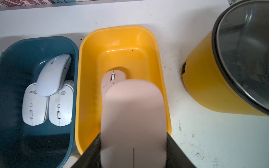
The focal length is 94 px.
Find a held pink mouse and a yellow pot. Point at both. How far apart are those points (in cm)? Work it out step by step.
Held pink mouse: at (132, 110), depth ≈ 7.8 cm
Yellow pot: at (211, 87), depth ≈ 15.6 cm
Gap across the image ≈ 13.0 cm
Depth gap = 15.6 − 7.8 = 7.8 cm
Distance = √(gap across the image² + depth gap²) = √(13.0² + 7.8²) = 15.2 cm
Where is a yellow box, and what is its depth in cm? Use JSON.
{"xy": [90, 72], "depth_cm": 21.7}
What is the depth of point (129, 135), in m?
0.074
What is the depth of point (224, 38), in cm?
13.3
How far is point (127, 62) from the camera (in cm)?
25.7
